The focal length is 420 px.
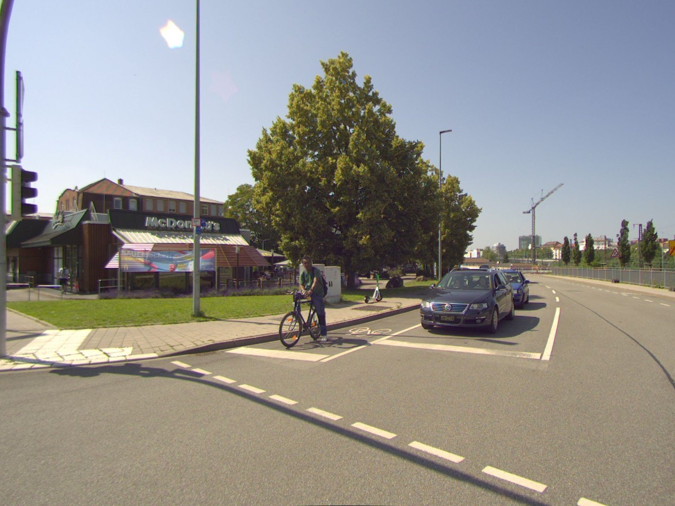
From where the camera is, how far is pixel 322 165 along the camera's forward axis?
775 inches

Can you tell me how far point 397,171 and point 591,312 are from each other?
11989 millimetres

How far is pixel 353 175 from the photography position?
19.1 meters

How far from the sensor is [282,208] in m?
21.3

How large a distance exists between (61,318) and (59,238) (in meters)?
20.8

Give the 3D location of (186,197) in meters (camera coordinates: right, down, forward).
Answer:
(-28.35, -9.97, 78.93)

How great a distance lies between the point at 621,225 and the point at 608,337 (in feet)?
133

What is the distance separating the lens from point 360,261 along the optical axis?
66.5ft

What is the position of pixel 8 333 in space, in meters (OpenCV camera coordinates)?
(-6.48, 1.52, 8.36)

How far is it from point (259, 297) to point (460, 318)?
754cm

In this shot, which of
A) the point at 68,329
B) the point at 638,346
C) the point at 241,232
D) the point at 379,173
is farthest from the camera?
the point at 241,232

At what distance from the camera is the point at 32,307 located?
40.0ft

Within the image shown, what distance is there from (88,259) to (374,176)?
62.8ft

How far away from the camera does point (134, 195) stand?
72.6m

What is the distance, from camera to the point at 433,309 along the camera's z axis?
9148mm

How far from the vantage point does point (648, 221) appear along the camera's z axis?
3441cm

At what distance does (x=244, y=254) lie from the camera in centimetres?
2777

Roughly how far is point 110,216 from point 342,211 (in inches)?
673

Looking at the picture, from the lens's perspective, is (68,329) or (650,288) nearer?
(68,329)

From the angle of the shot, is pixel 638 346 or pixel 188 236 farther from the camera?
pixel 188 236

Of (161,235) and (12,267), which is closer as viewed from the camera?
(161,235)

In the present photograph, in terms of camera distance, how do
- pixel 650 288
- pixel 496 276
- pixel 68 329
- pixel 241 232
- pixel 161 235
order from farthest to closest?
pixel 241 232, pixel 161 235, pixel 650 288, pixel 496 276, pixel 68 329

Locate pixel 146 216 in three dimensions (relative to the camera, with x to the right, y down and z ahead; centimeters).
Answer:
(-1306, -237, 2878)
